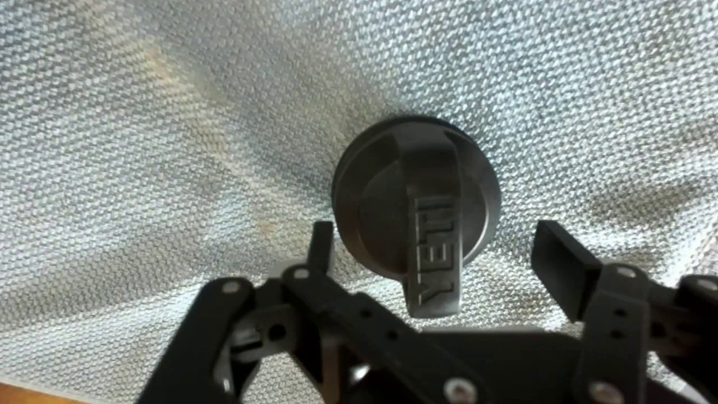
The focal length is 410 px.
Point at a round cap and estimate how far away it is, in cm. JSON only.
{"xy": [381, 208], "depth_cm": 16.3}
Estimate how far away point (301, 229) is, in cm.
23.6
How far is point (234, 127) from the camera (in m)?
0.213
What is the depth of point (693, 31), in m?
0.203
